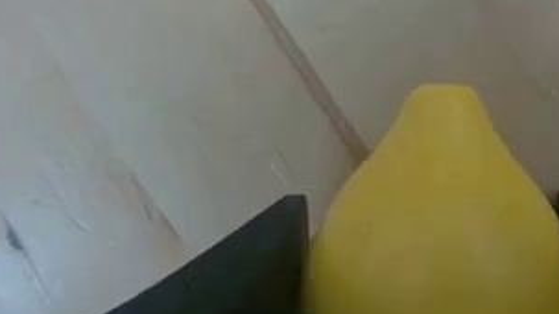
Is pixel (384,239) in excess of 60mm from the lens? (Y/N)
Y
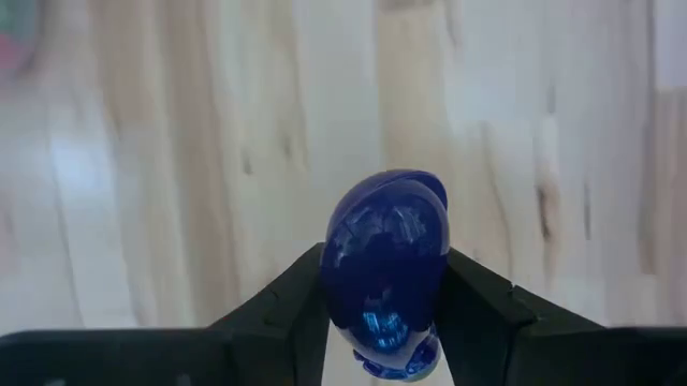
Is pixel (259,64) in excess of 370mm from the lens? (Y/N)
N
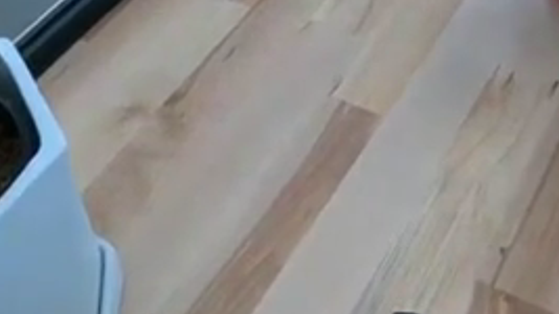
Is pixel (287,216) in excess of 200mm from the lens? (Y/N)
Y
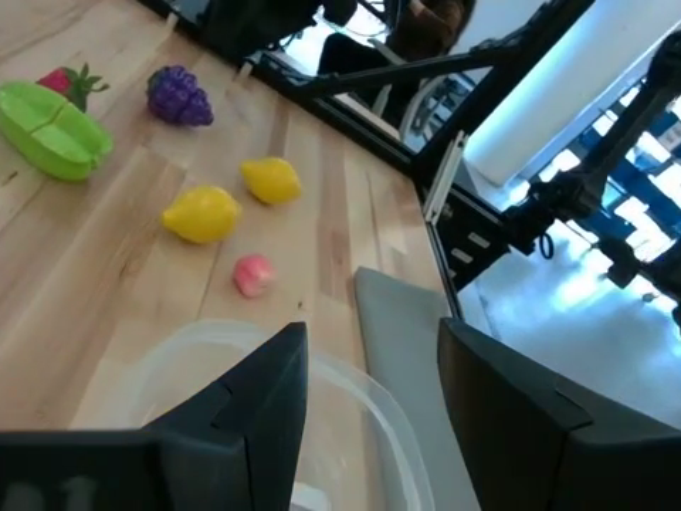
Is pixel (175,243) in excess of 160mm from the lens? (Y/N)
Y
